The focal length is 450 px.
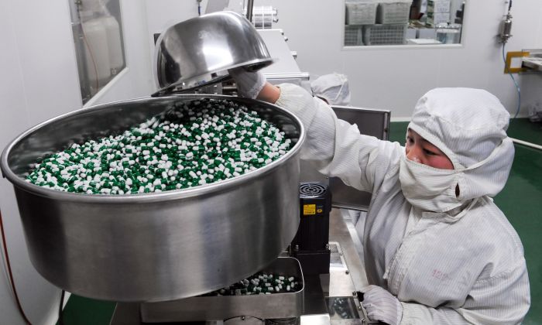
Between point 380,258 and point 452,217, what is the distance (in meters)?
0.25

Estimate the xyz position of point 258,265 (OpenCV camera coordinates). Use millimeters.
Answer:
(-18, 152, 670)

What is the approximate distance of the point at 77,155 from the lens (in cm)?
83

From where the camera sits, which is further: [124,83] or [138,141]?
[124,83]

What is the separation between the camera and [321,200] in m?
1.09

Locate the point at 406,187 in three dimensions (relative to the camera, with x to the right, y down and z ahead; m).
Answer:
(0.36, 0.07, 1.23)

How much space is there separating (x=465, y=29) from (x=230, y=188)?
4.44 metres

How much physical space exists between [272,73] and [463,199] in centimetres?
76

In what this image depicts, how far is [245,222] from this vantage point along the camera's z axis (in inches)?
24.2

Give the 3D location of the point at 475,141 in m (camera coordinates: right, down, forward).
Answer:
(0.50, -0.05, 1.12)

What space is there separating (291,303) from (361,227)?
1.03 metres

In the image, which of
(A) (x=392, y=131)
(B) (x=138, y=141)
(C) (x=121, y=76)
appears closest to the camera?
(B) (x=138, y=141)

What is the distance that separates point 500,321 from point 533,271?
143 cm

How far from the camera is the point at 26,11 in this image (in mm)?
1607

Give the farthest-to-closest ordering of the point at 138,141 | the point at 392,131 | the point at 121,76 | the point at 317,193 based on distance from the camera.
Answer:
the point at 392,131, the point at 121,76, the point at 317,193, the point at 138,141

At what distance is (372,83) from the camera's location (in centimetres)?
449

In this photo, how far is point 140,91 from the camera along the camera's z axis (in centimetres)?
368

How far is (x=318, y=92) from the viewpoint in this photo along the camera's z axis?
2.54 m

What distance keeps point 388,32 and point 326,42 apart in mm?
626

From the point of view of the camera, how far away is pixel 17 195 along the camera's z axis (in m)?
0.64

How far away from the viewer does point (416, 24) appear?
4.52m

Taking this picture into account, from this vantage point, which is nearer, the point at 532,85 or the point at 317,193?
the point at 317,193

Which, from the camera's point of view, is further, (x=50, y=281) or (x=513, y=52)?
(x=513, y=52)
